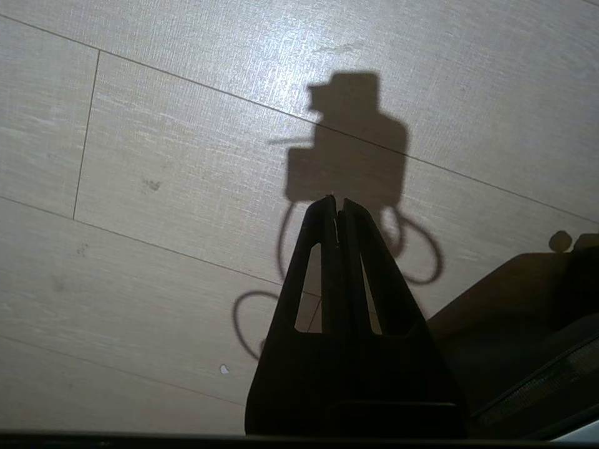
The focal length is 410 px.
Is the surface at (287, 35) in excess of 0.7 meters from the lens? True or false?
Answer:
False
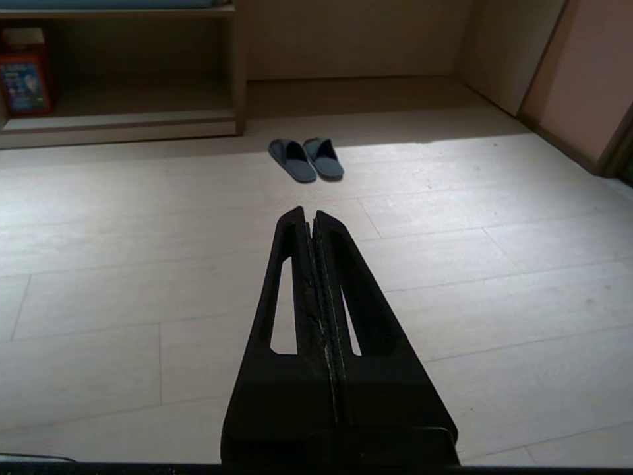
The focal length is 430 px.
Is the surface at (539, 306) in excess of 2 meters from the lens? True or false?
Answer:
False
